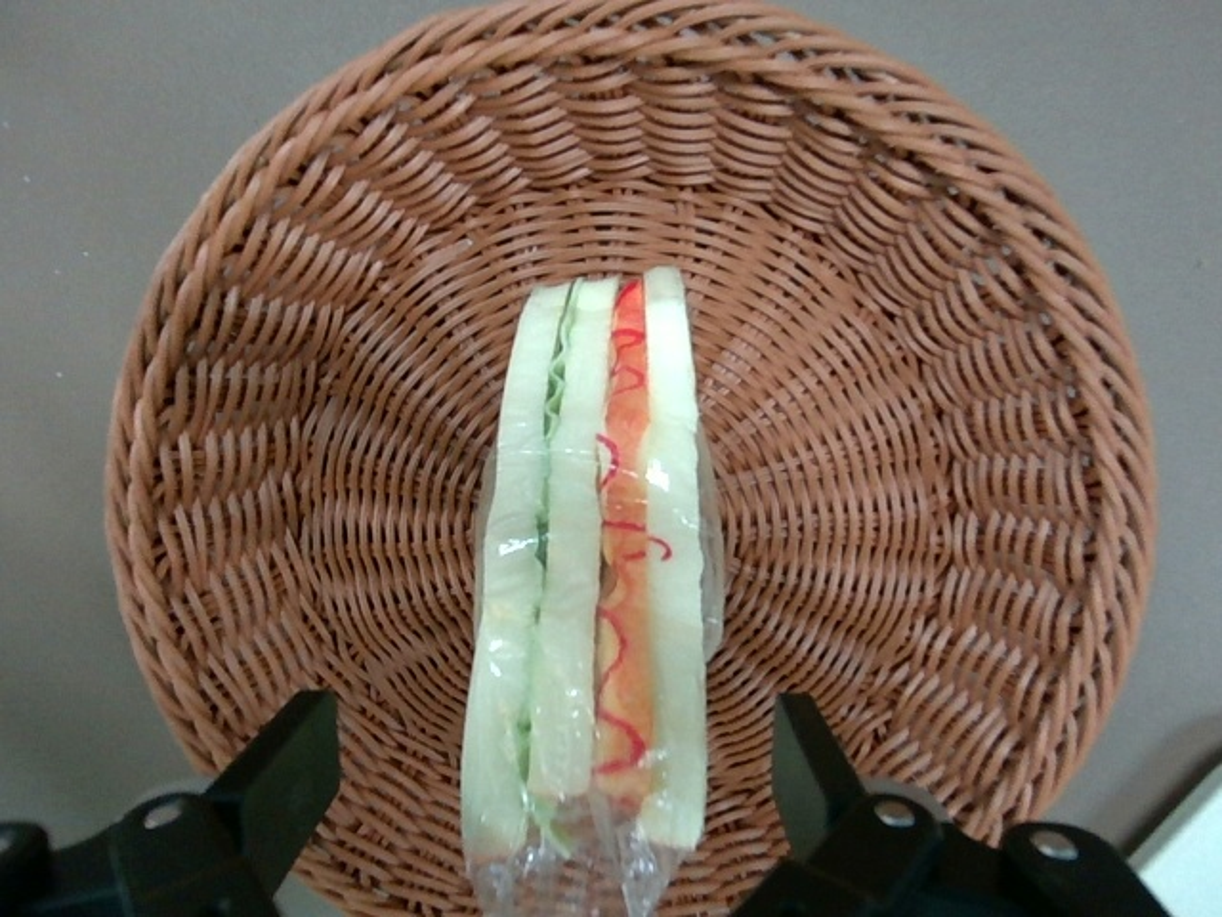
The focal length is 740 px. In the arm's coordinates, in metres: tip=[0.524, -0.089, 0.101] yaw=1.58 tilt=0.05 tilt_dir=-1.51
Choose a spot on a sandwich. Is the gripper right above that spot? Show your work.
Sandwich: pixel (590, 595)
Going straight down, the gripper lands at: (561, 705)
Offset right in the image ≈ 0.007 m
Offset up in the image ≈ 0.024 m
Image right, in the arm's axes = (cos(yaw), sin(yaw)) = (cos(1.58), sin(1.58)) = (-0.009, 1.000)
Image up, in the arm's axes = (-sin(yaw), cos(yaw)) = (-1.000, -0.009)
Move = offset right × image right + offset up × image up = 0.007 × (-0.009, 1.000) + 0.024 × (-1.000, -0.009) = (-0.024, 0.007) m
Goal = tip + move = (0.524, -0.089) + (-0.024, 0.007) = (0.500, -0.082) m
Distance to move = √((-0.024)² + 0.007²) = 0.025 m
Lined up (within 0.02 m)? 0.025 ≥ 0.02, so no
